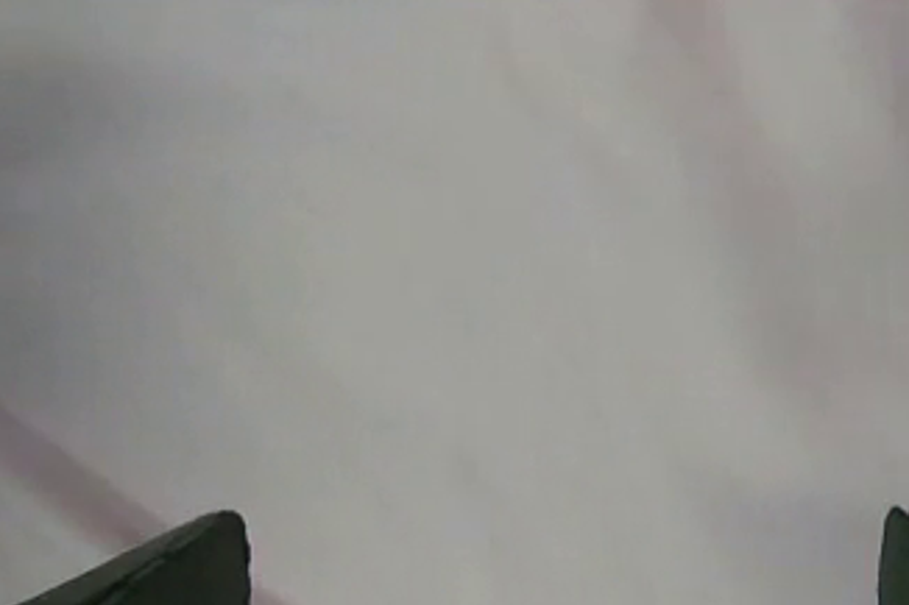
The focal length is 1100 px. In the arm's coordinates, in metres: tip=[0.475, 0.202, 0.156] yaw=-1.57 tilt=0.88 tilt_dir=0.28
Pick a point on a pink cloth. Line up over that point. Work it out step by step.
Pink cloth: pixel (453, 230)
Spot straight below the gripper: (754, 453)
Offset right in the picture: about -0.084 m
Offset up in the picture: about 0.061 m
Picture right, in the arm's axes = (cos(yaw), sin(yaw)) = (cos(-1.57), sin(-1.57)) = (0.001, -1.000)
Picture up, in the arm's axes = (-sin(yaw), cos(yaw)) = (1.000, 0.001)
Move = offset right * picture right + offset up * picture up = -0.084 * (0.001, -1.000) + 0.061 * (1.000, 0.001) = (0.061, 0.084) m
Goal = tip + move = (0.475, 0.202) + (0.061, 0.084) = (0.536, 0.286) m
Length of the move = sqrt(0.061^2 + 0.084^2) = 0.104 m
Lined up already (within 0.02 m)? 0.104 >= 0.02, so no
